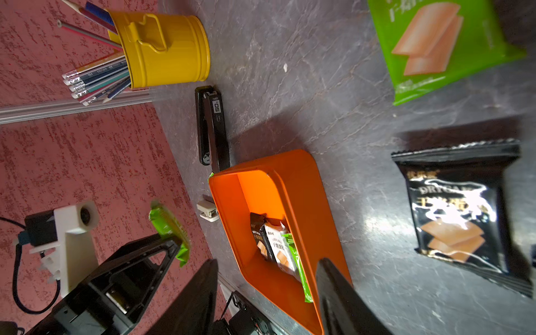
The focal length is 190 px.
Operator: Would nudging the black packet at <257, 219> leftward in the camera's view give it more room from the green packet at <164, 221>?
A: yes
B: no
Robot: B: no
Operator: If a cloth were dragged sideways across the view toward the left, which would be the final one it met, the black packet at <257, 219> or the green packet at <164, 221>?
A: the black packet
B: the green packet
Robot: B: the green packet
